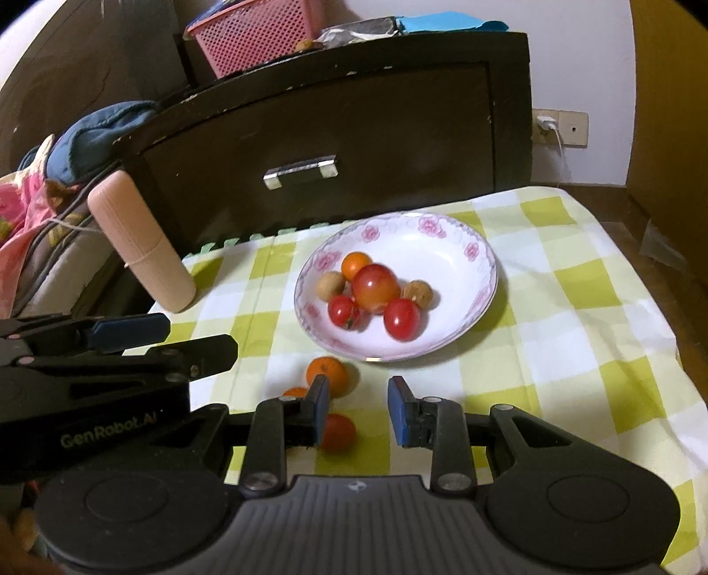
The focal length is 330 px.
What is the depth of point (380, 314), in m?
0.297
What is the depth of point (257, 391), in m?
0.280
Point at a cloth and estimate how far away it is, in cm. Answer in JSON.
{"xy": [574, 342], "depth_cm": 22.5}
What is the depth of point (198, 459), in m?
0.060
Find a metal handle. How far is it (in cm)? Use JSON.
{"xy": [318, 168], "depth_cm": 35.2}
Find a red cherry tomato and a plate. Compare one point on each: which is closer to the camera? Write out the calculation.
Red cherry tomato: pixel (402, 314), depth: about 25.9 cm
Plate: pixel (438, 250), depth: about 32.5 cm
Depths: 25.9 < 32.5
Closer: red cherry tomato
